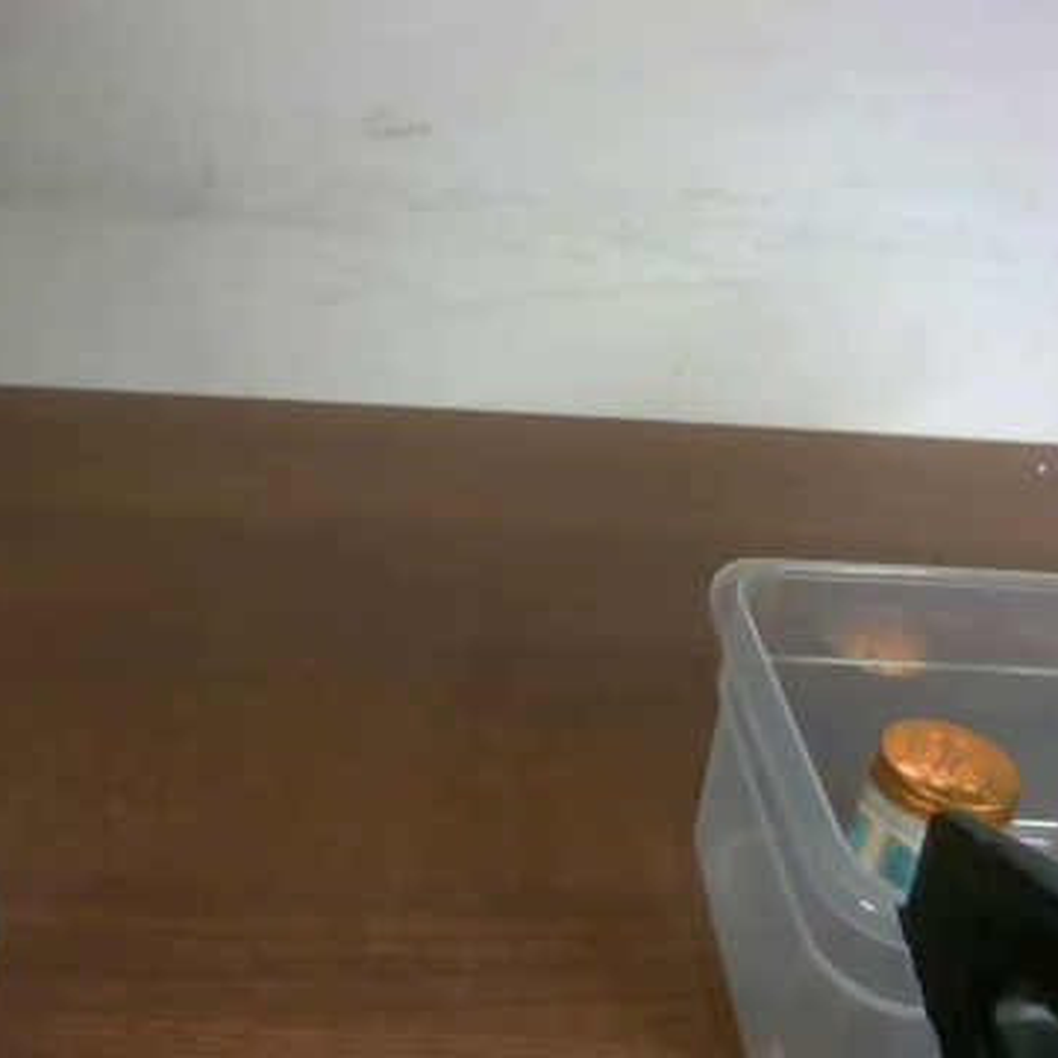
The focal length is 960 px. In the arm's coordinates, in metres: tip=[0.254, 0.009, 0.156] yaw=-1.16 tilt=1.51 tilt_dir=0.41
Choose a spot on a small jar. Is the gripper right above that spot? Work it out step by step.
Small jar: pixel (941, 768)
Spot straight below the gripper: below the picture
Error right in the picture ≈ 0.152 m
Error up in the picture ≈ 0.146 m
Picture right, in the arm's axes = (cos(yaw), sin(yaw)) = (cos(-1.16), sin(-1.16)) = (0.399, -0.917)
Picture up, in the arm's axes = (-sin(yaw), cos(yaw)) = (0.917, 0.399)
Move = error right * picture right + error up * picture up = 0.152 * (0.399, -0.917) + 0.146 * (0.917, 0.399) = (0.195, -0.081) m
Goal = tip + move = (0.254, 0.009) + (0.195, -0.081) = (0.449, -0.072) m
Distance to move = sqrt(0.195^2 + (-0.081)^2) = 0.211 m
Lined up (within 0.02 m)? 0.211 >= 0.02, so no
